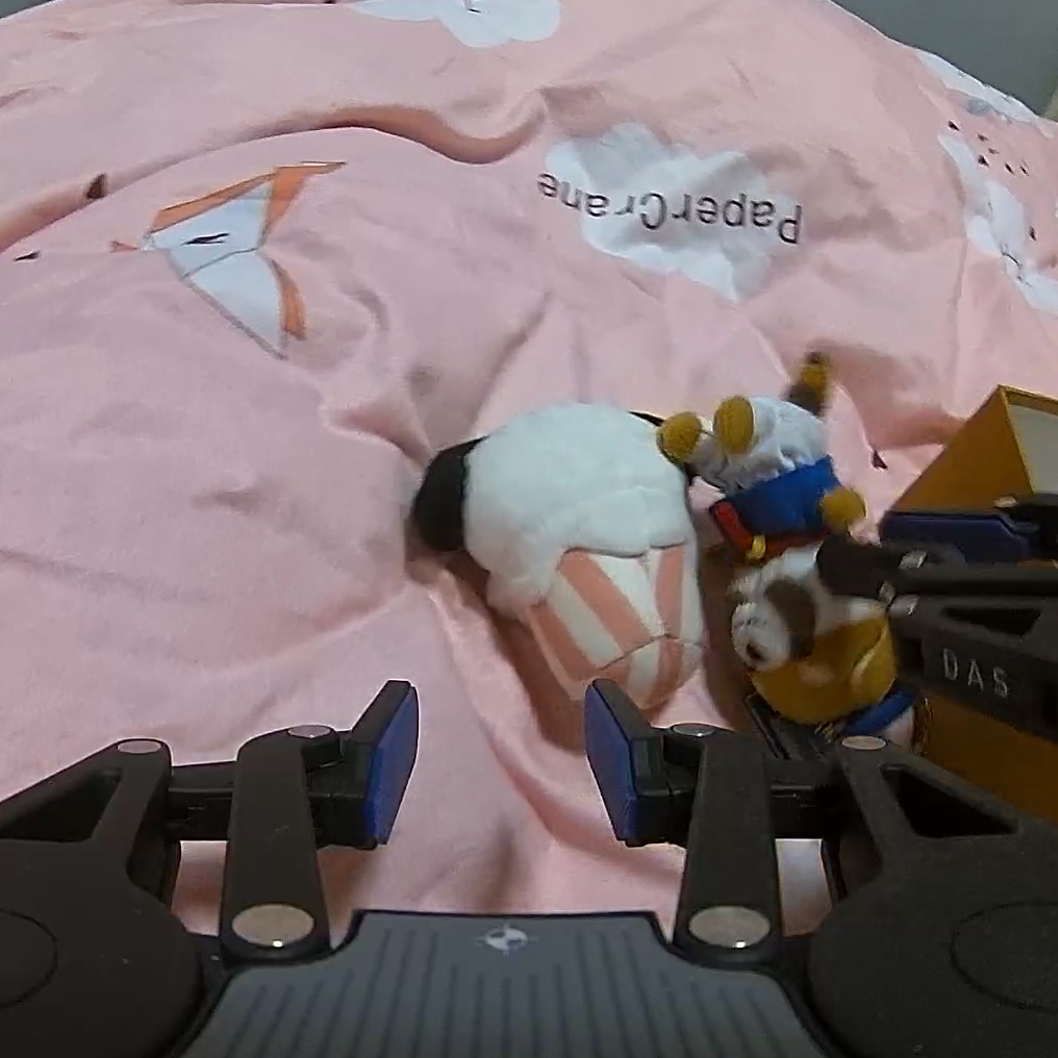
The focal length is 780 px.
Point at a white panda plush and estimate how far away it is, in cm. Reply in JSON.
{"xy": [567, 502], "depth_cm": 22.6}
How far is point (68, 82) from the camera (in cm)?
34.4
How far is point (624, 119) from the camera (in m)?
0.455
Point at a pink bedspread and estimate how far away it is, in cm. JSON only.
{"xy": [58, 423], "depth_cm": 19.6}
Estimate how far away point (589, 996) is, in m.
0.053
